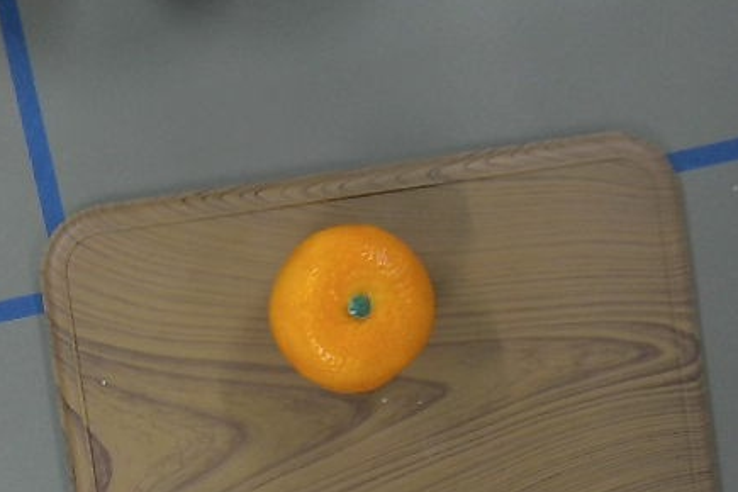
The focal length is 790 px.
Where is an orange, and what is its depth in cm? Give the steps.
Position in the image: (352, 294)
Opposite edges: (292, 365), (410, 248)
Apparent size = √((410 − 292)² + (365 − 248)²) = 166 px
Real size ≈ 6.8 cm
Depth = focal length × real size / apparent size = 790 × 6.8 / 166 = 32.4 cm
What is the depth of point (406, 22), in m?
0.378
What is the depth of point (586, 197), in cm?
36.8
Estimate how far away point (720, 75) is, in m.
0.380
